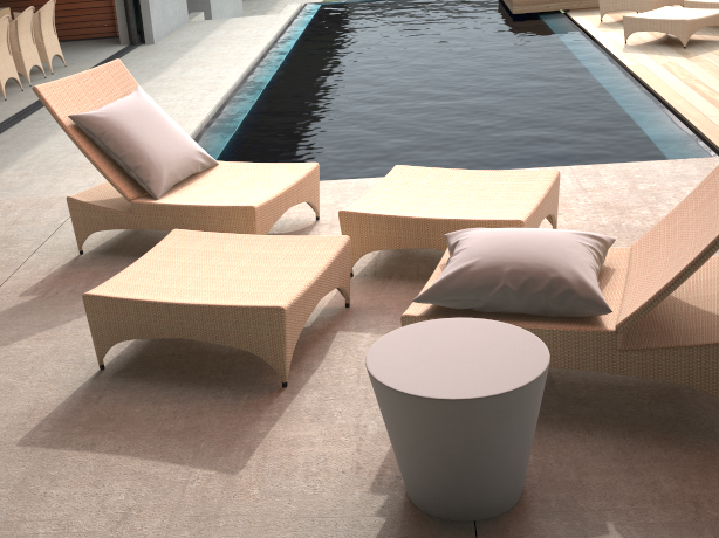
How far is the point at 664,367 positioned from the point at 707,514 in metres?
0.47

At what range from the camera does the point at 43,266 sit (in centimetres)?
480

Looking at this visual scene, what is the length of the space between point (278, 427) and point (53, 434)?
2.38 ft

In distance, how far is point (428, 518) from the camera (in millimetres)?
2777

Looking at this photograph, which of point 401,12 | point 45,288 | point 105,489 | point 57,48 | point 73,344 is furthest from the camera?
point 401,12

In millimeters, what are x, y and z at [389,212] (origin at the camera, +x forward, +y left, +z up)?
(4262, -121, 235)

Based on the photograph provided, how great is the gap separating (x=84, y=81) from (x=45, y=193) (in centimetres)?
232

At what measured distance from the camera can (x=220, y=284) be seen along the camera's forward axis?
3676 millimetres

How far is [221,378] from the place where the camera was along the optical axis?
11.8 ft

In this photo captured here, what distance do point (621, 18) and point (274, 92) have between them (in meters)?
4.92

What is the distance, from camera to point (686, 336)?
122 inches

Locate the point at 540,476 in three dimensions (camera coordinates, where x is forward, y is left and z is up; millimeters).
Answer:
(2925, -488, -559)

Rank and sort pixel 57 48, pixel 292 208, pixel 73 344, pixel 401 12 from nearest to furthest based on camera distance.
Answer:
pixel 73 344
pixel 292 208
pixel 57 48
pixel 401 12

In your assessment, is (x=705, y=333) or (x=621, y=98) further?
(x=621, y=98)

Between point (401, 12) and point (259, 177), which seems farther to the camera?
point (401, 12)

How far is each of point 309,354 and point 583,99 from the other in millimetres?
5472

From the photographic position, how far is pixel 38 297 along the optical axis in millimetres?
4431

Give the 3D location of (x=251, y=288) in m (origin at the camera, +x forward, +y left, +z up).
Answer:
(3.61, 0.38, -0.07)

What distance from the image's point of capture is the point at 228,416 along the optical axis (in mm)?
3345

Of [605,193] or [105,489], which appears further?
[605,193]

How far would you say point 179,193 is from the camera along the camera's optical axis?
15.7 feet

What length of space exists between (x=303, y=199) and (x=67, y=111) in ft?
3.91

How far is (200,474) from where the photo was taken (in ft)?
9.98
